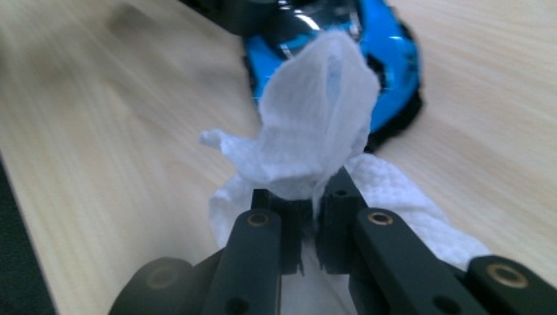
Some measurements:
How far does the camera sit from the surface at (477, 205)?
~10.0 centimeters
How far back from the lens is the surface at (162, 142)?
~14.2 centimeters
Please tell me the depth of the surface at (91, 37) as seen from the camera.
~19.6 centimeters
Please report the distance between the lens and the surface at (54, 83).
~18.3 centimeters
